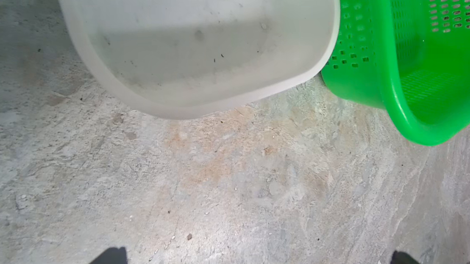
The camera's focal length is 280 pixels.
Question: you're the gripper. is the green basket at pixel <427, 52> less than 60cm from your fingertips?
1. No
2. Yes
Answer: 2. Yes

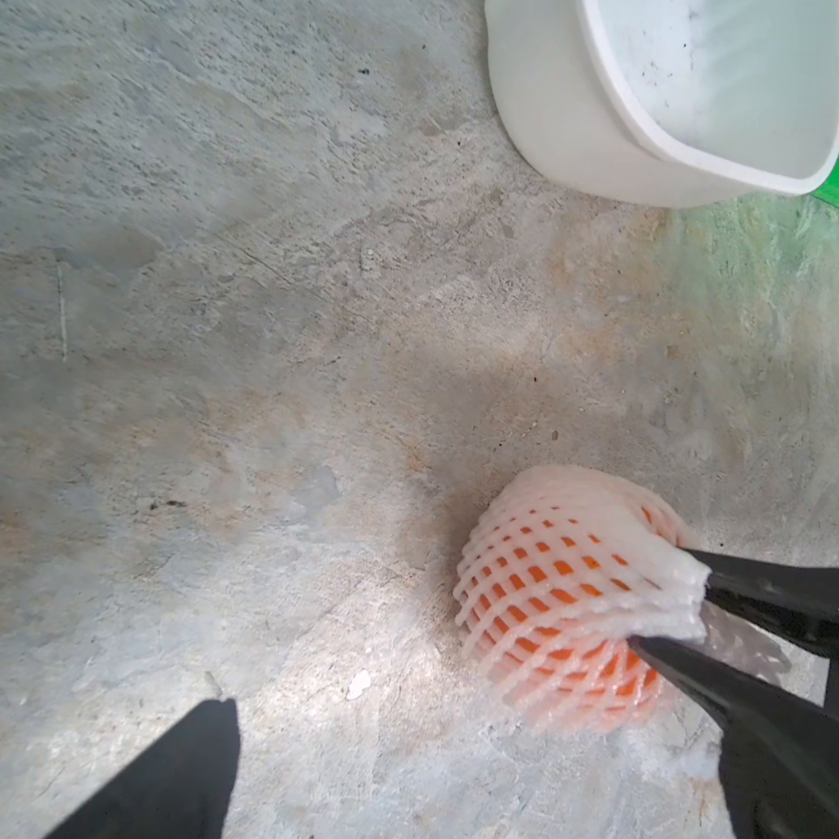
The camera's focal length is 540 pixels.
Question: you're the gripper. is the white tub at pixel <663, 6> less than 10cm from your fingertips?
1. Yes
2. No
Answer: 2. No

